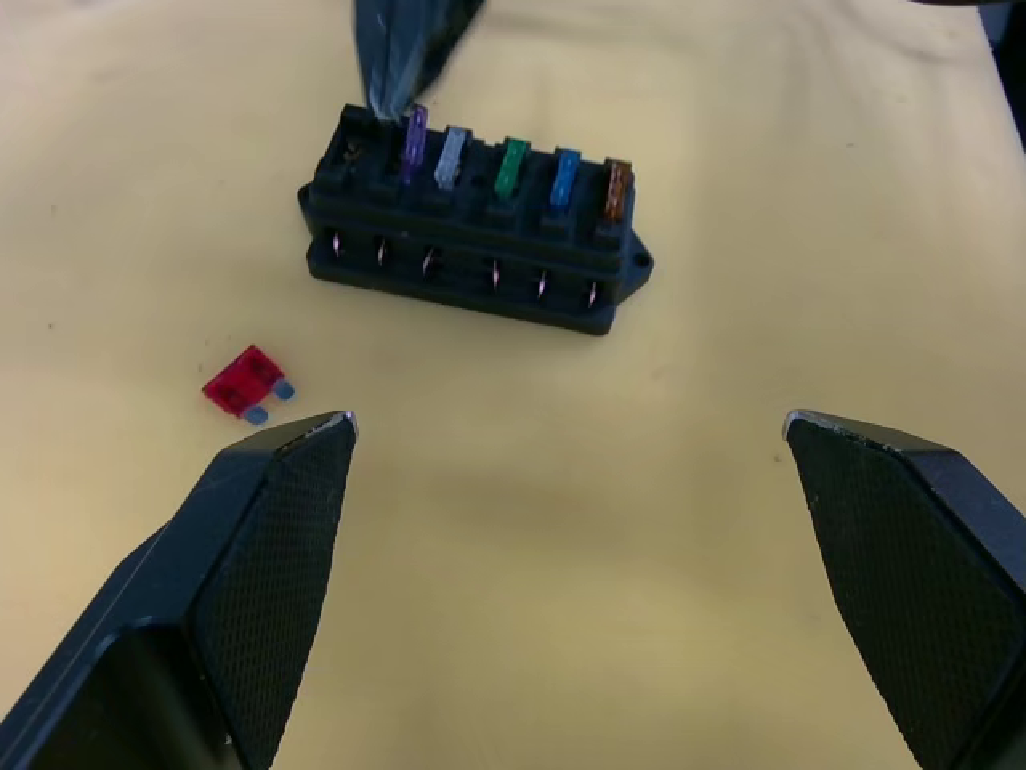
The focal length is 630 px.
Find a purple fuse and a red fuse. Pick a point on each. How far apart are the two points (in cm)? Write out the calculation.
Purple fuse: pixel (419, 121), depth ≈ 17.2 cm
Red fuse: pixel (250, 377), depth ≈ 17.6 cm
Gap in the image plane ≈ 8.5 cm
Depth gap = 17.6 - 17.2 = 0.4 cm
Straight-line distance = √(gap in the image plane² + depth gap²) = √(8.5² + 0.4²) = 8.5 cm
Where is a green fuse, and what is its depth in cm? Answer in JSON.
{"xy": [515, 148], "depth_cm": 17.6}
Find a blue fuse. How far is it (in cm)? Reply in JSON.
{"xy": [568, 156], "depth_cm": 17.7}
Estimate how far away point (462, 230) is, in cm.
17.4
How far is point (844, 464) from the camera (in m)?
0.086
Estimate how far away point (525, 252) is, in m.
0.177
